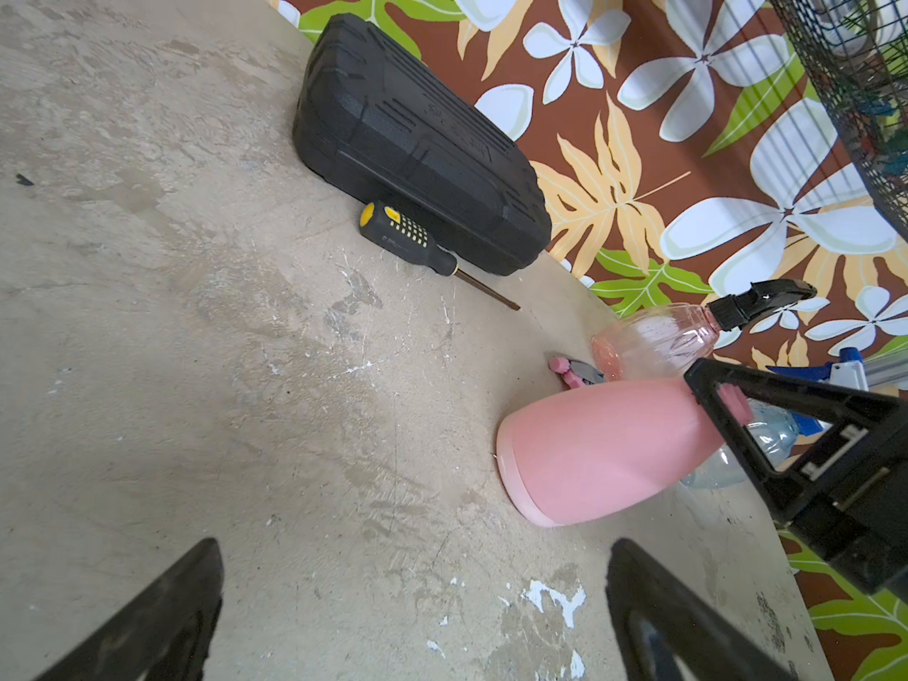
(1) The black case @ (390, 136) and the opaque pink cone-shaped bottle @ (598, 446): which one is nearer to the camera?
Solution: The opaque pink cone-shaped bottle is nearer the lens.
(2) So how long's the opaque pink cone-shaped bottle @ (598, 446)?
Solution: close to 12.6 cm
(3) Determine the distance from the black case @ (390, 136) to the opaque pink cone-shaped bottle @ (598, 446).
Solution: That's roughly 23.9 cm.
